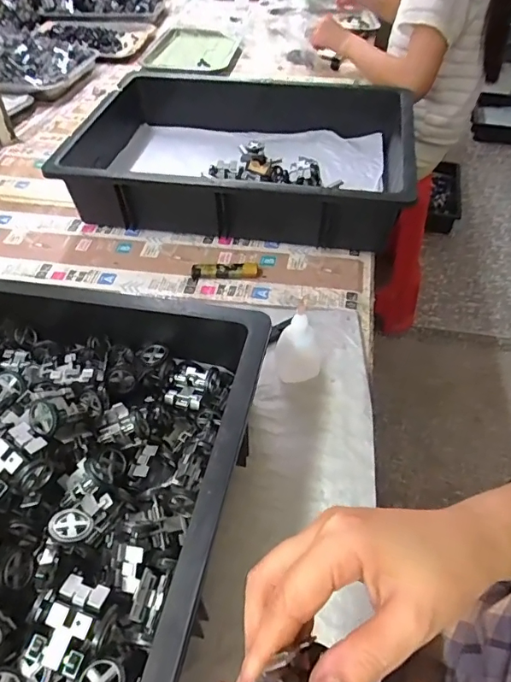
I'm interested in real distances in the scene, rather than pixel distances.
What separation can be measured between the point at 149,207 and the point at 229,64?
0.759m

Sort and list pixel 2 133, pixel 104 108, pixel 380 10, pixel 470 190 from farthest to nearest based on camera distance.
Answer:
pixel 470 190
pixel 380 10
pixel 2 133
pixel 104 108

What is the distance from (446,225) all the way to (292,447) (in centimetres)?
158.3

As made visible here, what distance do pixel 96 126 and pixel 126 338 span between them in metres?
0.401

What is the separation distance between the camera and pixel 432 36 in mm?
845

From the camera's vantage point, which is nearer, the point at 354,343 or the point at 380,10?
the point at 354,343

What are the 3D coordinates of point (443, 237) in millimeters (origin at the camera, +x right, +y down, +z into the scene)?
(688, -381, 1745)

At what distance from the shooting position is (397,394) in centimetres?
132.3

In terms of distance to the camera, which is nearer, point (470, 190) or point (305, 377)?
point (305, 377)

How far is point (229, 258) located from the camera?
1.960 ft

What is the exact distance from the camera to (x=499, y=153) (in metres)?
2.034

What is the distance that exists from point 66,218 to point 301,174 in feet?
1.079

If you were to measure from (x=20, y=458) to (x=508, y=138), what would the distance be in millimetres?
2423

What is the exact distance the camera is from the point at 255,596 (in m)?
0.216

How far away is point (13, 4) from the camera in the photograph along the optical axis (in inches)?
51.16

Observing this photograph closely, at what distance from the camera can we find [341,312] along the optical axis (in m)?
0.531

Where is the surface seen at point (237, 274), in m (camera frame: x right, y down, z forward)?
(-0.021, -0.080, 0.571)

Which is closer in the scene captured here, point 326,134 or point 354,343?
point 354,343

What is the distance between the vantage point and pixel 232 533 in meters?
0.370

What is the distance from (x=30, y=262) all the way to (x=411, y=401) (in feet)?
3.399

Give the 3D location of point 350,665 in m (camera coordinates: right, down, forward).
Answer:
(0.038, 0.129, 0.190)

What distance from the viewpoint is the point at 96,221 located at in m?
0.633

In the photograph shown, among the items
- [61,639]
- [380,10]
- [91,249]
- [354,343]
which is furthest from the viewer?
[380,10]
